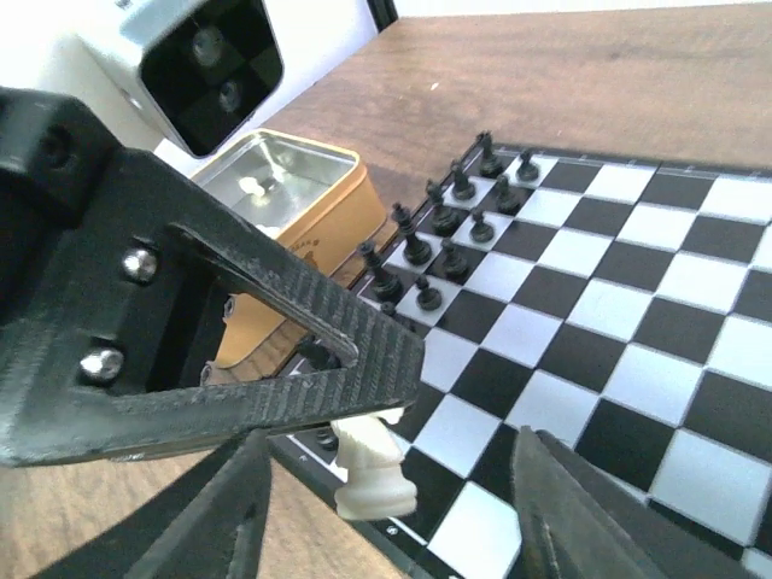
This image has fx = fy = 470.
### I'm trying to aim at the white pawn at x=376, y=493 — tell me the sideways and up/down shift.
0.3 centimetres to the left and 0.7 centimetres down.

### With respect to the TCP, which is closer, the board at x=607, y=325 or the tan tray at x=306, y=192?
The board.

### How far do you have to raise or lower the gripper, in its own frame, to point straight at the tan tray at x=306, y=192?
3.6 centimetres down.

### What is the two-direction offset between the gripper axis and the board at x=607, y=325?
10.8 centimetres to the right and 4.3 centimetres down.

